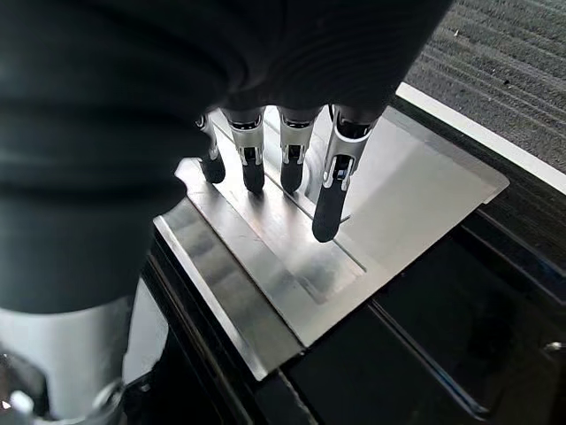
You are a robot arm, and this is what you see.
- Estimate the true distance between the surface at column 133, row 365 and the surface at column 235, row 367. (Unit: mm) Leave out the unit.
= 48
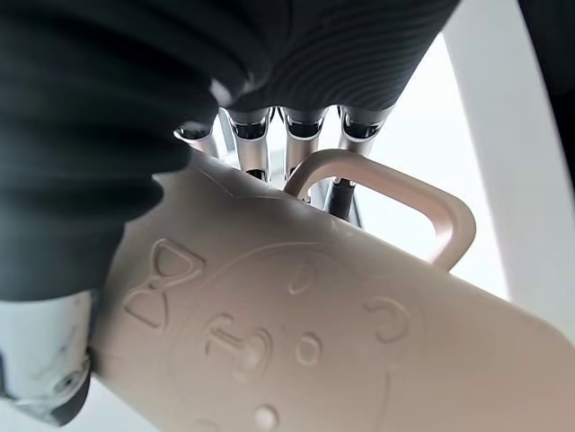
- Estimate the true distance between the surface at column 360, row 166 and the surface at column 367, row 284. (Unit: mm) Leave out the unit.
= 48
